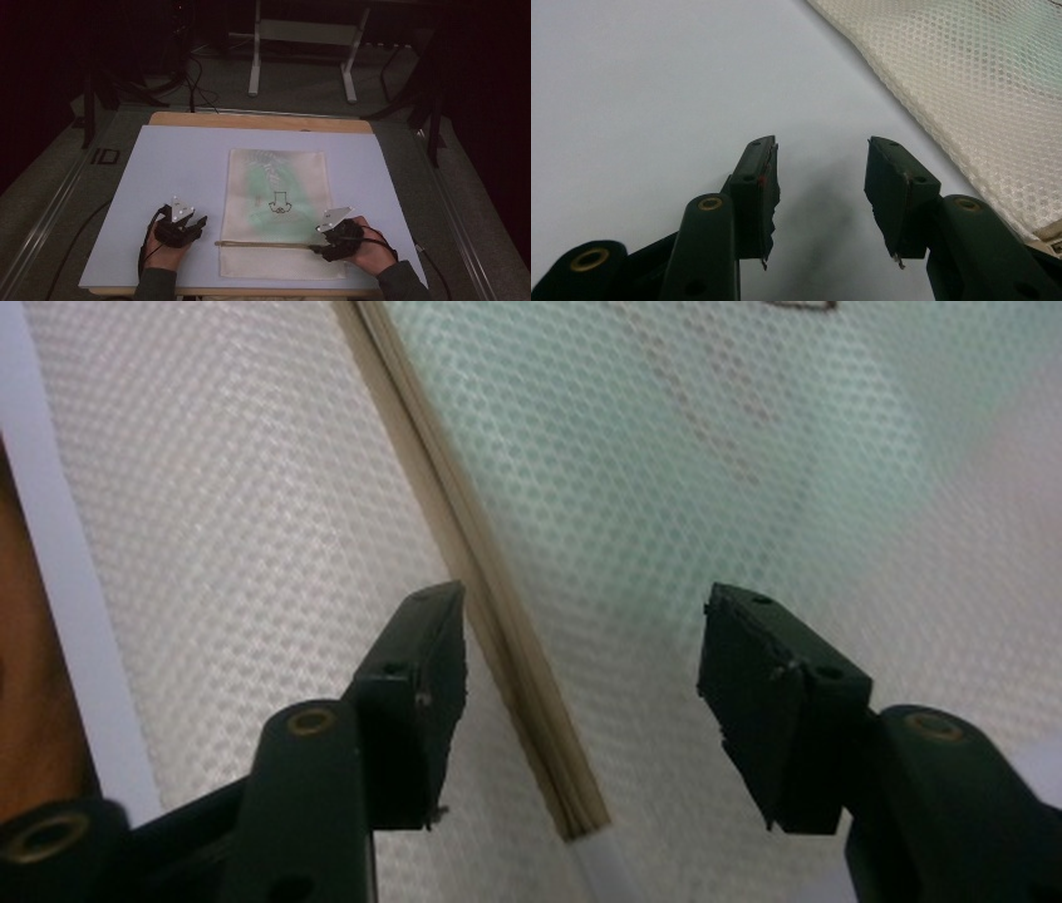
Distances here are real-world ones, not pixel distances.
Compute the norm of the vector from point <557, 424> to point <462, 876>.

~4.6 inches

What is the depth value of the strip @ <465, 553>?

~5.6 inches

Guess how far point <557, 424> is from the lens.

~5.9 inches

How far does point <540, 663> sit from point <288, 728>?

~3.0 inches

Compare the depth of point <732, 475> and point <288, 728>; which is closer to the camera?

Point <288, 728>

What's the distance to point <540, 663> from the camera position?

~5.3 inches

